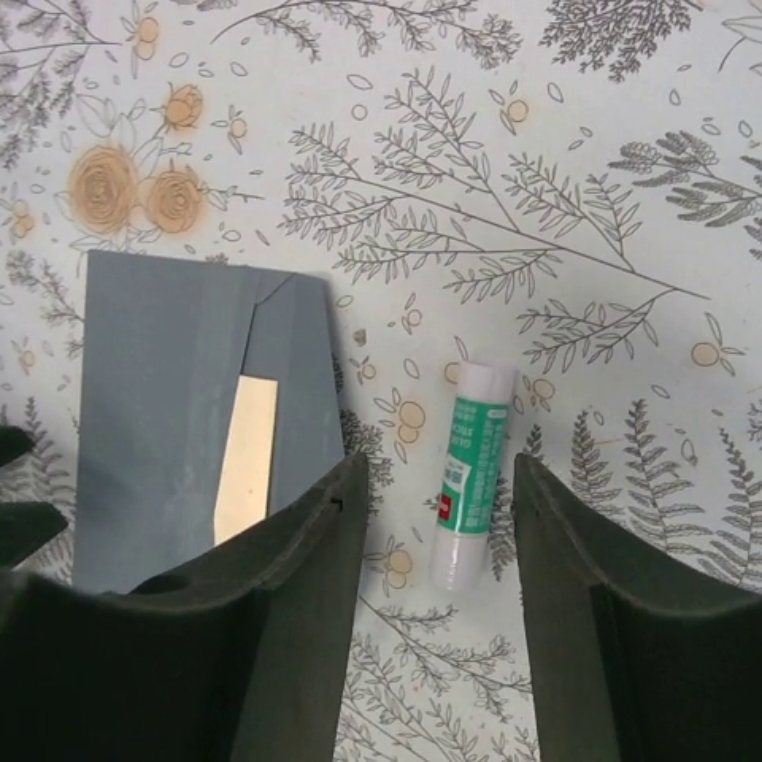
The estimate for the length of the green-and-white glue stick is 8.1 centimetres.
A gripper closing on the green-and-white glue stick needs an opening of about 1.9 centimetres.
The picture puts the green-and-white glue stick at a depth of 21.6 centimetres.
From where the picture was taken, the envelope is about 27.4 centimetres away.
